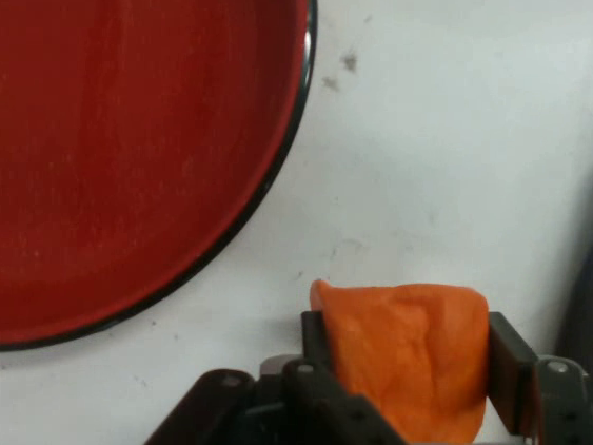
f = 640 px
- the spot at pixel (x=329, y=130) depth: 0.267 m.
- the red plate at pixel (x=118, y=156) ↔ the spot at pixel (x=350, y=154) distance: 0.096 m.
- the red plate at pixel (x=118, y=156) depth value: 0.264 m.
- depth at the spot at pixel (x=371, y=5): 0.268 m.
- depth of the spot at pixel (x=350, y=154): 0.266 m.
- the spot at pixel (x=371, y=5) / the spot at pixel (x=329, y=130) distance: 0.055 m.
- the spot at pixel (x=217, y=295) distance from the spot at pixel (x=413, y=206): 0.090 m.
